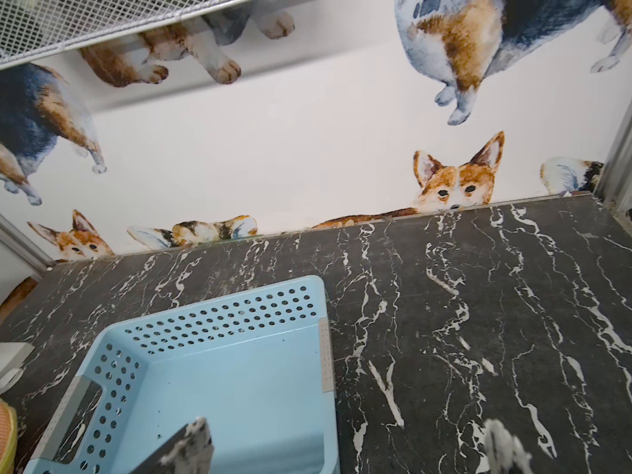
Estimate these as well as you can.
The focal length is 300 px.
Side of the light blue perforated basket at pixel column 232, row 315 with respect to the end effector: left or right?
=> left
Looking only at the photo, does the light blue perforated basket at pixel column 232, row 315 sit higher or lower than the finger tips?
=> higher
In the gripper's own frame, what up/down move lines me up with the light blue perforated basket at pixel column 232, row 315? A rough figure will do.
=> 0.14 metres down
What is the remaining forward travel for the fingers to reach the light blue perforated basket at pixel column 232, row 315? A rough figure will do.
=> ~0.27 metres
